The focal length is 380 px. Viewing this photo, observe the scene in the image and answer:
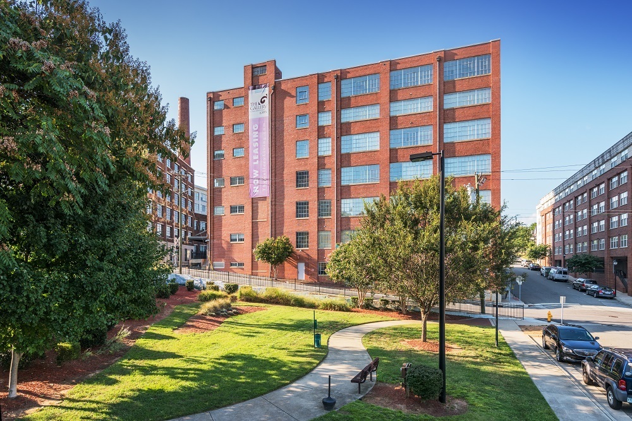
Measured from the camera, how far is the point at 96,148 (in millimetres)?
7945

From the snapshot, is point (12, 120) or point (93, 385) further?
point (93, 385)

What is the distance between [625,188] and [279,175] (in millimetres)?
42731

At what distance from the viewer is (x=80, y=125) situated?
26.1 ft

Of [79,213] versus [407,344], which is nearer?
[79,213]

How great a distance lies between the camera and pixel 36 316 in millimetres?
8008

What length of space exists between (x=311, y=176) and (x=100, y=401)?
35654 mm

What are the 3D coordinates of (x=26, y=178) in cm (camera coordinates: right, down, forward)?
(-574, -64, 762)

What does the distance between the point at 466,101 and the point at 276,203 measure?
23676 mm

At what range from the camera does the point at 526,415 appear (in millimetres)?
10883

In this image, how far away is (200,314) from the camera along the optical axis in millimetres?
23469

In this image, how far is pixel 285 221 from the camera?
45531 millimetres

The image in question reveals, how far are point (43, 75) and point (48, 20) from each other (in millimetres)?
2856

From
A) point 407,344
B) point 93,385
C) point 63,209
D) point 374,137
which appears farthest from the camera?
point 374,137

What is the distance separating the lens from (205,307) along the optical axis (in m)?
23.8

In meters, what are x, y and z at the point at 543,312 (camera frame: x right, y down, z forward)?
(19.22, 8.58, 32.41)

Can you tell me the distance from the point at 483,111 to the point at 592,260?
31258 millimetres

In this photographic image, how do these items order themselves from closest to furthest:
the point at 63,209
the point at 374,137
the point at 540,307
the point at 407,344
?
the point at 63,209 → the point at 407,344 → the point at 540,307 → the point at 374,137

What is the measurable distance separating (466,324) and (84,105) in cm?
2465

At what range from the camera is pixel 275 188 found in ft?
152

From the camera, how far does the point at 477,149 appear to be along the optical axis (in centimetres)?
3891

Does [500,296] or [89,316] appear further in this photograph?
[500,296]

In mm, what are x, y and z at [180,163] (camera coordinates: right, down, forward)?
(-23307, -8041, 66062)
